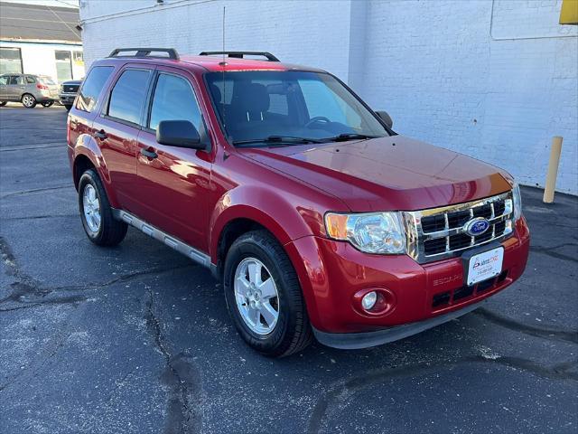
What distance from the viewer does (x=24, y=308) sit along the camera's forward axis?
4.12 metres

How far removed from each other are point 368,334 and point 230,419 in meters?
0.88

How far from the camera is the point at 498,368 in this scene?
11.1 feet

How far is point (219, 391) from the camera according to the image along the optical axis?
311 cm

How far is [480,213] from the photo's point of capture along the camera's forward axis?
3.17 meters

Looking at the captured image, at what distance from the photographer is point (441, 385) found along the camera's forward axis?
3195 mm

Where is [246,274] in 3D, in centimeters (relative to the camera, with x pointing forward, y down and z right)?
(351, 38, -28)

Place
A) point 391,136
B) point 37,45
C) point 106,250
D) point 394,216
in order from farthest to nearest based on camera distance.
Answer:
1. point 37,45
2. point 106,250
3. point 391,136
4. point 394,216

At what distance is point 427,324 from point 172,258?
2948 mm

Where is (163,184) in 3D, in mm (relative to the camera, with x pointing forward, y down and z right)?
(4148, -252, -981)

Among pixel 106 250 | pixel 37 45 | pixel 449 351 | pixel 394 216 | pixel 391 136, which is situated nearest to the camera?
pixel 394 216

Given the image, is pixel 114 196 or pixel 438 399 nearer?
pixel 438 399

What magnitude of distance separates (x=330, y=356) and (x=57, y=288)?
2.47m

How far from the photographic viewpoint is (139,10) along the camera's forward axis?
1886 cm

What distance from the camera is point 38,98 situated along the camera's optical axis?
88.5ft

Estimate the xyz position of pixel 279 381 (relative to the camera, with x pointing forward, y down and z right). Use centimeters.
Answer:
(323, 100, -6)

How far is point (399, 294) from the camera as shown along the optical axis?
9.25ft

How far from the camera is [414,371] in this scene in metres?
3.35

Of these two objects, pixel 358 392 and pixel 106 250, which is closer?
pixel 358 392

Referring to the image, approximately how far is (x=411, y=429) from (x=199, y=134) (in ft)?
7.61

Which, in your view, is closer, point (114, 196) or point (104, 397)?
point (104, 397)

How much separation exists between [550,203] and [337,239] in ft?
20.4

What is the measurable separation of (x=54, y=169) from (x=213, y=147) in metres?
7.74
